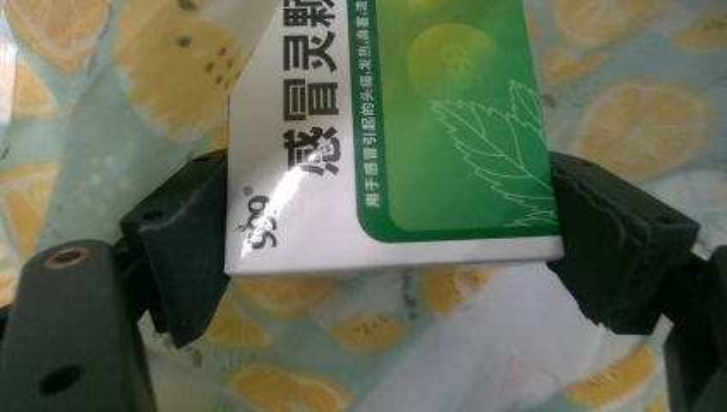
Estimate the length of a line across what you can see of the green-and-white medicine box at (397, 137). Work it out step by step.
True size ≈ 6.5 cm
Edges: (230, 137), (544, 137)
Apparent size = 544 − 230 = 314 px
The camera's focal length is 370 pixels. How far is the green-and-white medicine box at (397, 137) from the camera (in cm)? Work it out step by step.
Distance = focal length × true size ÷ apparent size = 370 × 6.5 ÷ 314 = 7.7 cm
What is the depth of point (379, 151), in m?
0.074
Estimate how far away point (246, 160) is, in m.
0.074
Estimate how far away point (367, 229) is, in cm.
7.1
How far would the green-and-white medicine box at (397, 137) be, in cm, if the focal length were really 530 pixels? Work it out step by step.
Distance = focal length × true size ÷ apparent size = 530 × 6.5 ÷ 314 = 11.0 cm
